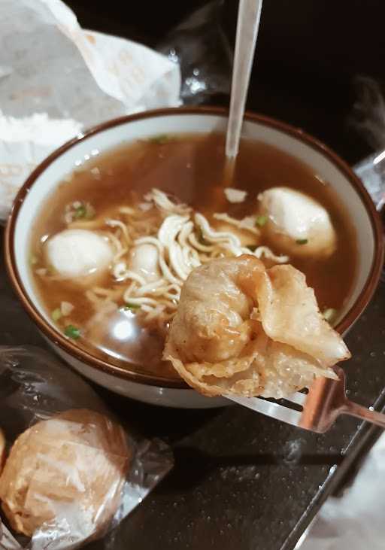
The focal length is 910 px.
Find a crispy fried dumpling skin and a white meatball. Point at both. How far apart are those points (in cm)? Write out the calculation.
Crispy fried dumpling skin: pixel (250, 330), depth ≈ 30.6 cm
White meatball: pixel (297, 223), depth ≈ 38.8 cm
Difference in the image plane ≈ 4.8 cm
Depth difference = 38.8 - 30.6 = 8.2 cm
Total distance = √(difference in the image plane² + depth difference²) = √(4.8² + 8.2²) = 9.5 cm
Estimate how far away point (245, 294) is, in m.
0.31
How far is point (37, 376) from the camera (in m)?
0.35
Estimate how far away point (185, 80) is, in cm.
47.2
